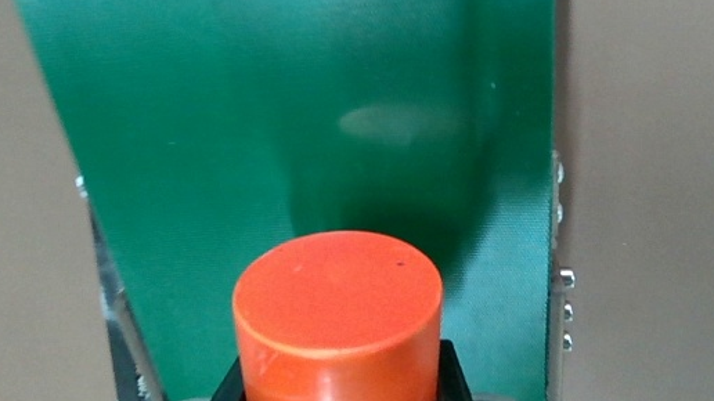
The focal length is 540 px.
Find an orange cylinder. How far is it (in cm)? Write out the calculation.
Pixel: (338, 309)
Edge pixels: (241, 361), (437, 361)
Span in the image = 437 - 241 = 196 px
Real span ≈ 4.1 cm
Depth = focal length · real span / span in the image = 540 · 4.1 / 196 = 11.3 cm
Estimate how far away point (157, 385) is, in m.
0.212
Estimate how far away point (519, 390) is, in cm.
19.1
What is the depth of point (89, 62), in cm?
15.8
